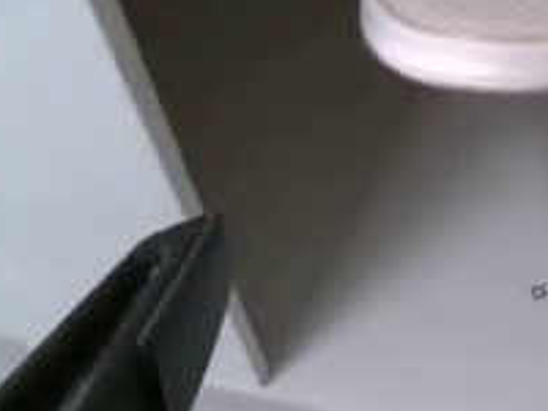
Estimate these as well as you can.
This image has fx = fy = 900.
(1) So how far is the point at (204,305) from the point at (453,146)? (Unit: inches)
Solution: They're about 16.2 inches apart.
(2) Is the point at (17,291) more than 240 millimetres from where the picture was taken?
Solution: yes
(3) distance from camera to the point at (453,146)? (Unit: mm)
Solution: 514 millimetres.
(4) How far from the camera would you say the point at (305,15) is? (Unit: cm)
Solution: It's about 57.8 centimetres away.
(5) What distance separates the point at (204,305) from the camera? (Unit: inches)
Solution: The point at (204,305) sits about 4.8 inches away.
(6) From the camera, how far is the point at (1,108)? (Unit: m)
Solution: Around 0.317 metres.
